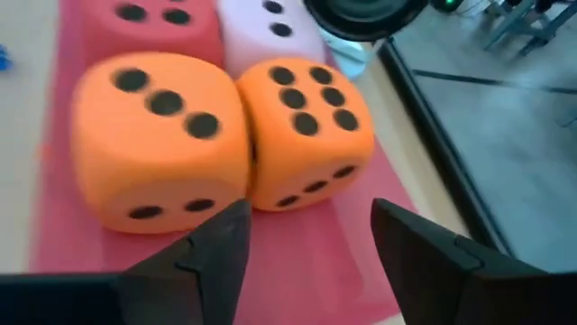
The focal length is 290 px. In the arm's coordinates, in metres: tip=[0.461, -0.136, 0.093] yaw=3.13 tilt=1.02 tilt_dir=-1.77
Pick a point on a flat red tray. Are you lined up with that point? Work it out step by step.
Flat red tray: pixel (306, 280)
Going straight down, the gripper lands at: (257, 280)
Gap right in the picture ≈ 0.033 m
Gap up in the picture ≈ 0.002 m
Picture right, in the arm's axes = (cos(yaw), sin(yaw)) = (cos(3.13), sin(3.13)) = (-1.000, 0.012)
Picture up, in the arm's axes = (-sin(yaw), cos(yaw)) = (-0.012, -1.000)
Move = gap right × picture right + gap up × picture up = 0.033 × (-1.000, 0.012) + 0.002 × (-0.012, -1.000) = (-0.033, -0.002) m
New position = tip + move = (0.461, -0.136) + (-0.033, -0.002) = (0.428, -0.138) m
Distance to move = √((-0.033)² + (-0.002)²) = 0.033 m
Lined up (within 0.02 m)? 0.033 ≥ 0.02, so no
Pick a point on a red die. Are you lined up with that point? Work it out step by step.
Red die: pixel (149, 23)
Going straight down, the gripper lands at: (257, 280)
Gap right in the picture ≈ -0.091 m
Gap up in the picture ≈ 0.118 m
Picture right, in the arm's axes = (cos(yaw), sin(yaw)) = (cos(3.13), sin(3.13)) = (-1.000, 0.012)
Picture up, in the arm's axes = (-sin(yaw), cos(yaw)) = (-0.012, -1.000)
Move = gap right × picture right + gap up × picture up = -0.091 × (-1.000, 0.012) + 0.118 × (-0.012, -1.000) = (0.090, -0.119) m
New position = tip + move = (0.461, -0.136) + (0.090, -0.119) = (0.551, -0.255) m
Distance to move = √(0.090² + (-0.119)²) = 0.149 m
Lined up (within 0.02 m)? 0.149 ≥ 0.02, so no
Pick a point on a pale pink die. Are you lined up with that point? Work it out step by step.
Pale pink die: pixel (271, 28)
Going straight down, the gripper lands at: (257, 280)
Gap right in the picture ≈ -0.017 m, after correcting for the viewing angle (in raw pixels, the point is right of the landing spot)
Gap up in the picture ≈ 0.152 m
Picture right, in the arm's axes = (cos(yaw), sin(yaw)) = (cos(3.13), sin(3.13)) = (-1.000, 0.012)
Picture up, in the arm's axes = (-sin(yaw), cos(yaw)) = (-0.012, -1.000)
Move = gap right × picture right + gap up × picture up = -0.017 × (-1.000, 0.012) + 0.152 × (-0.012, -1.000) = (0.015, -0.152) m
New position = tip + move = (0.461, -0.136) + (0.015, -0.152) = (0.476, -0.288) m
Distance to move = √(0.015² + (-0.152)²) = 0.153 m
Lined up (within 0.02 m)? 0.153 ≥ 0.02, so no
